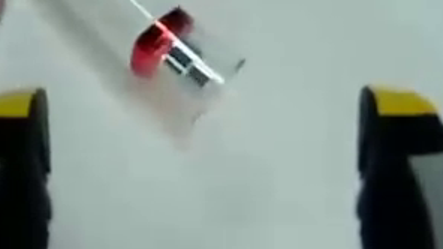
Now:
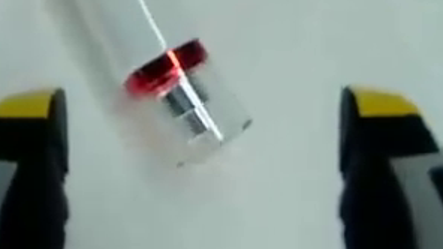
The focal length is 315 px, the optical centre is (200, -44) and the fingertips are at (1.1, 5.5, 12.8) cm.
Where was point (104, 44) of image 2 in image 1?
[104, 36]
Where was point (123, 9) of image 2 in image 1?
[113, 1]
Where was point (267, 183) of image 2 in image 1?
[278, 123]
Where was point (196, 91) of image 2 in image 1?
[190, 47]
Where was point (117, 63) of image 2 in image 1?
[118, 46]
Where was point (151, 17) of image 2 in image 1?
[137, 0]
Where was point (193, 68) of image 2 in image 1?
[182, 30]
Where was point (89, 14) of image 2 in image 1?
[85, 16]
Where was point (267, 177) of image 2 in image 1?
[276, 117]
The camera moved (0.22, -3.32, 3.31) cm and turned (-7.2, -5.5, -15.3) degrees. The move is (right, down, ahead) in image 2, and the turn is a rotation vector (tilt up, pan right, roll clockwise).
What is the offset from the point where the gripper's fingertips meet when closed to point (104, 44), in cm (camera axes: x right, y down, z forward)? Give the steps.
Same point in image 1: (104, 36)
Lens distortion: small
Without the rotation = (104, 36) rotated by (7.2, 5.5, 15.3) degrees = (126, -29)
Disparity in y = -29 − 44 = -73 px
Pixels from centre = -29 − (-44) = 15 px
Depth = (focal length × move down − pixels from centre × move ahead) / disparity = (315 × (-3.32) − 15 × 3.31) / (-73) = (-1045.8 − 49.65) / (-73) = -1095.45 / (-73) = 15.0 cm
Right of the camera ≈ -4.9 cm
Down from the camera ≈ 4.5 cm
From the fingertips = (right, down, depth) − fingertips = (-4.9, 4.5, 15.0) − (1.1, 5.5, 12.8) = (-6.0, -1.0, 2.2) cm
Would the fingertips close on that exact spot? no
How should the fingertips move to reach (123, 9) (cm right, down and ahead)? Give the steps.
Same point in image 1: (113, 1)
Lens distortion: small
Without the rotation = (113, 1) rotated by (7.2, 5.5, 15.3) degrees = (142, -59)
Disparity in y = -59 − 9 = -68 px
Pixels from centre = -59 − (-44) = -15 px
Depth = (focal length × move down − pixels from centre × move ahead) / disparity = (315 × (-3.32) − (-15) × 3.31) / (-68) = (-1045.8 − (-49.65)) / (-68) = -996.15 / (-68) = 14.6 cm
Right of the camera = (x − centre x) × depth / focal length = (123 − 200) × 14.6 / 315 = -3.6 cm
Down from the camera = (y − centre y) × depth / focal length = (9 − (-44)) × 14.6 / 315 = 2.5 cm
From the fingertips = (right, down, depth) − fingertips = (-3.6, 2.5, 14.6) − (1.1, 5.5, 12.8) = (-4.7, -3.0, 1.8) cm
Would the fingertips close on that exact spot? no
